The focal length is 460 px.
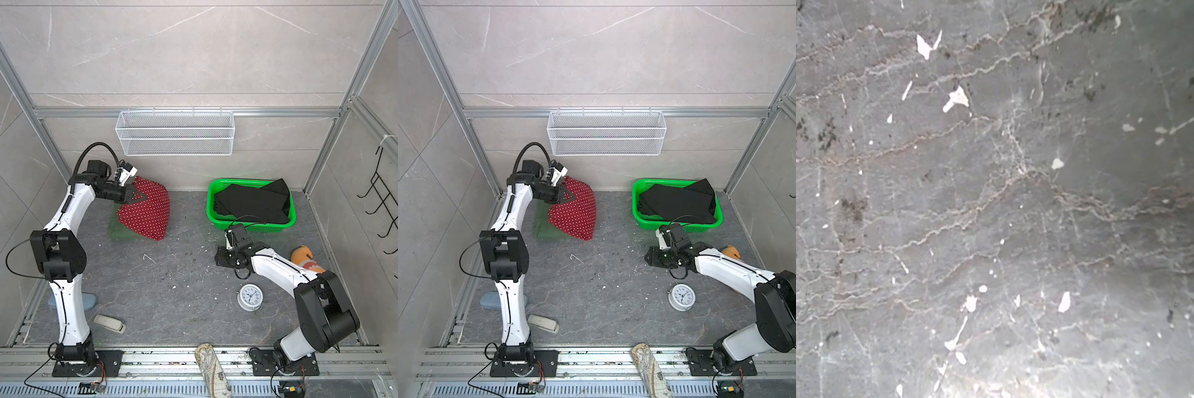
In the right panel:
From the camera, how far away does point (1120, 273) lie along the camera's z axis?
0.150 m

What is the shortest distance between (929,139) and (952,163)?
0.013 meters

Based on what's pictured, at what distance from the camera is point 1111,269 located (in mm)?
151

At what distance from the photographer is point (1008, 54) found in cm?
16.2

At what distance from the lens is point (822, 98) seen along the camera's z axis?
0.647 ft

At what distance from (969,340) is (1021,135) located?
7.4 cm

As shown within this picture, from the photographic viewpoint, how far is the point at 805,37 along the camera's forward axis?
200 millimetres

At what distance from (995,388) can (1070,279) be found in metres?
0.048

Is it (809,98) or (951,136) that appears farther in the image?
(809,98)

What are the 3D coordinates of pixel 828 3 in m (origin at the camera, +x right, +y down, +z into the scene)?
(-0.070, -0.077, 0.194)

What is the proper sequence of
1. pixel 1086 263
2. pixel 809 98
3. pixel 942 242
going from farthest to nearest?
pixel 809 98
pixel 942 242
pixel 1086 263

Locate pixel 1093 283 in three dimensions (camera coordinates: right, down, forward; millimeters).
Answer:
(33, 26, 154)

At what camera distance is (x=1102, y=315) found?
0.153 metres

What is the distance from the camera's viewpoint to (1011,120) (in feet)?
0.535

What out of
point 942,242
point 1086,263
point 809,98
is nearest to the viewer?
point 1086,263

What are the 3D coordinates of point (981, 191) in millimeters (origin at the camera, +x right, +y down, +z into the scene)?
(-5, -3, 169)

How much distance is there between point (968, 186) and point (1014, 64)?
45 mm

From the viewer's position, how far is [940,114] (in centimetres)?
17.4

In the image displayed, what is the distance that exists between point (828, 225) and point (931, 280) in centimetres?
5.3

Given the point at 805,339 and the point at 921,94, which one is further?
the point at 805,339

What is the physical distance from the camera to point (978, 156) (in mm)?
169

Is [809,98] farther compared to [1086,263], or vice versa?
[809,98]
